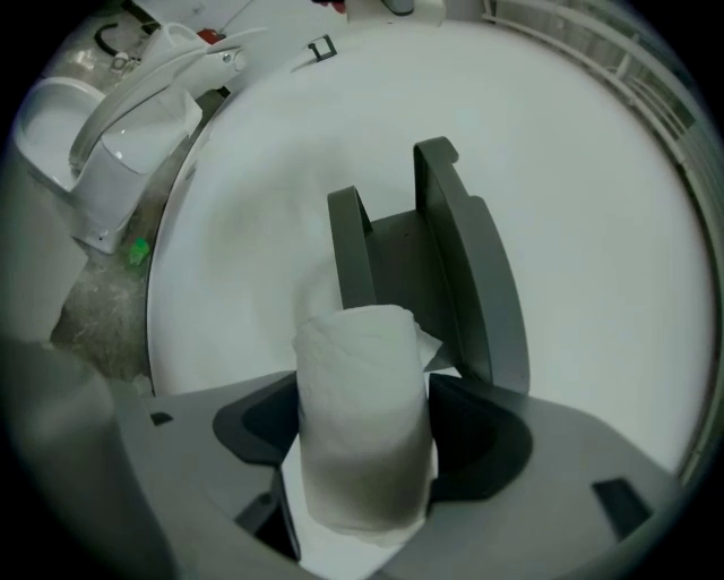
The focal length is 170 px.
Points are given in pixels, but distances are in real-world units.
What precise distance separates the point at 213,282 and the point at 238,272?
8.1 centimetres

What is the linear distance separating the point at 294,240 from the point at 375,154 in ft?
0.568

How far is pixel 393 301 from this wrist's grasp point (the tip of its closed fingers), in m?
0.083

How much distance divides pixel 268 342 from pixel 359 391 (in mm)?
203

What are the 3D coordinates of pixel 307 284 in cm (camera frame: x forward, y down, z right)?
(21.0, -0.5, -7.3)

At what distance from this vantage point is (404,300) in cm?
16.7

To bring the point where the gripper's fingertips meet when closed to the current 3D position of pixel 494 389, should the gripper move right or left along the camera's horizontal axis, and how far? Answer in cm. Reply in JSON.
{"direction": "right", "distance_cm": 6.0}

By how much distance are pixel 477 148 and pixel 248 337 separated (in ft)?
1.468

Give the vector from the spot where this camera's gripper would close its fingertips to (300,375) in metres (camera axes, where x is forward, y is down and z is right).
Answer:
(-0.030, -0.010, -0.025)

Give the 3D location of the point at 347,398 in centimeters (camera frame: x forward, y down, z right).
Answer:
(6.5, 4.7, -0.7)

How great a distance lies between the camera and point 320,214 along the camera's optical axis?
0.218 meters

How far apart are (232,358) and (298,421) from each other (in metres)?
0.250

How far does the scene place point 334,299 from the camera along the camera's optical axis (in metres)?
0.198

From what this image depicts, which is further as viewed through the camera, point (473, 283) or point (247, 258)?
point (247, 258)

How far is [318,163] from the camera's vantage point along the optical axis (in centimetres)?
23.3

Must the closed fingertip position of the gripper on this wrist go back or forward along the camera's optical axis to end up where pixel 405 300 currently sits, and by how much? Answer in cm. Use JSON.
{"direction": "forward", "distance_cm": 6.1}

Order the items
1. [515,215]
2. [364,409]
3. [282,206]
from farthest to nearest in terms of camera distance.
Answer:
[282,206]
[515,215]
[364,409]

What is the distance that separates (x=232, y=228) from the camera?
263 millimetres

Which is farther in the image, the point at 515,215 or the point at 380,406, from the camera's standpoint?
the point at 515,215

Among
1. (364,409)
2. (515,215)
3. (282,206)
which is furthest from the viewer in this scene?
(282,206)

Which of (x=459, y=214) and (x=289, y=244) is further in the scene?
(x=289, y=244)

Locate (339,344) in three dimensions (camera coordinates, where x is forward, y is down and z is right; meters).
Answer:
(0.072, 0.025, -0.011)

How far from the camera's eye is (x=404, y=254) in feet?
0.569

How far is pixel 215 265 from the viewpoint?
26.5 centimetres

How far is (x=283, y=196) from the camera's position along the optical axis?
23.9cm

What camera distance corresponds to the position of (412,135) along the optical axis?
20.7 centimetres

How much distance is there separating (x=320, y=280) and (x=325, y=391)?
0.154 m
